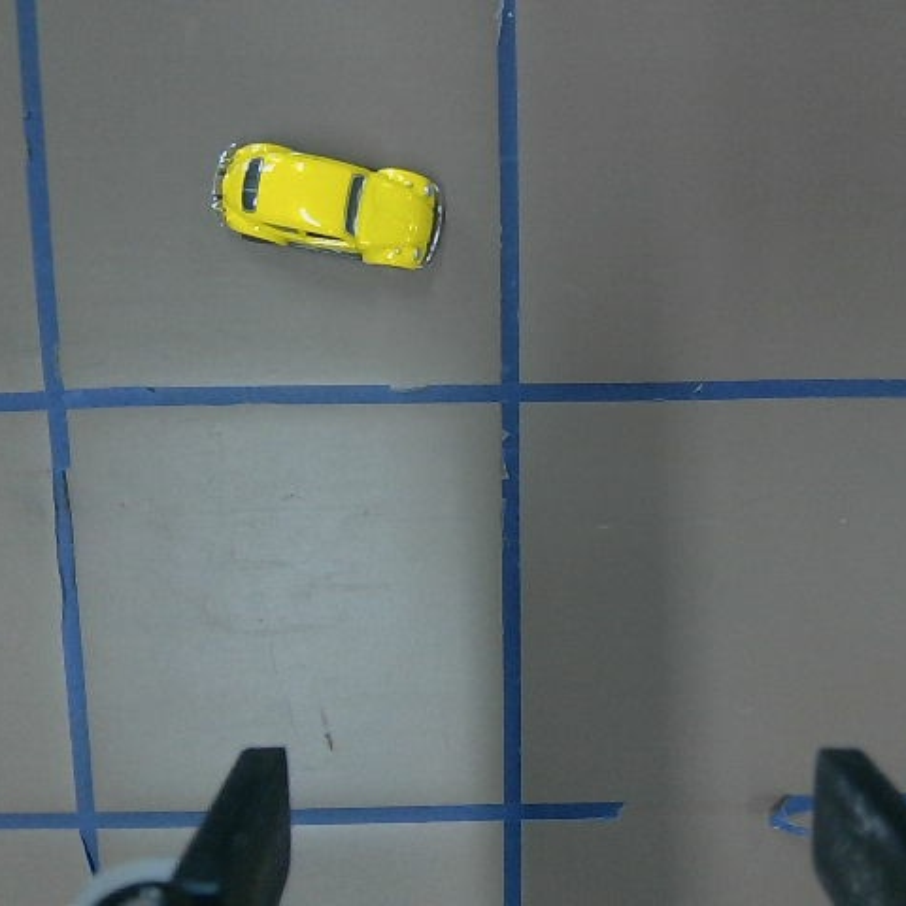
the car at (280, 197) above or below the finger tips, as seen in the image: Above
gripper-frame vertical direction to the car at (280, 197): Up
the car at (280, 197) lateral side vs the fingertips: Left
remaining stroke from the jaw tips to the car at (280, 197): 292 millimetres
